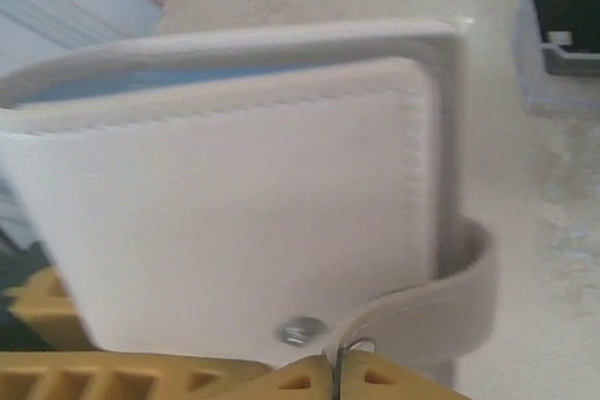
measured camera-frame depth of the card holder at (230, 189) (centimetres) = 7.9
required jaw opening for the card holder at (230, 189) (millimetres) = 70
